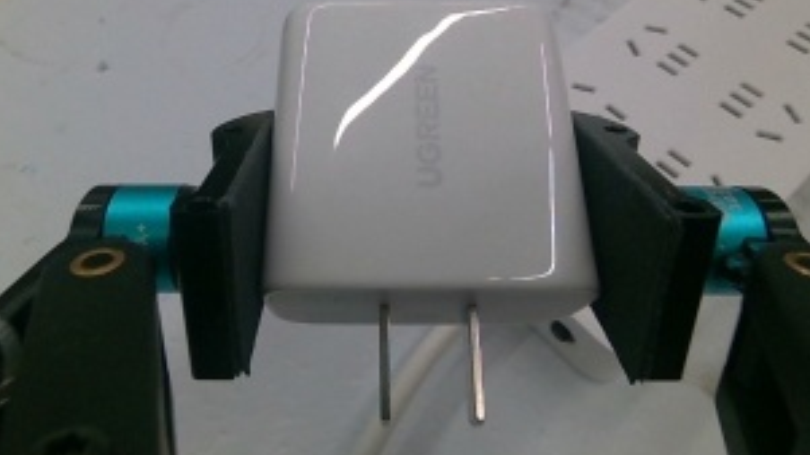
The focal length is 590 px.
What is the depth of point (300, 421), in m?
0.182
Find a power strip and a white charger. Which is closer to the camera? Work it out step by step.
Power strip: at (757, 52), depth ≈ 21.1 cm
White charger: at (426, 219), depth ≈ 8.9 cm
Depths: 8.9 < 21.1
Answer: white charger
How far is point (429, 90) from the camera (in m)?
0.099
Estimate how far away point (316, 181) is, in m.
0.092
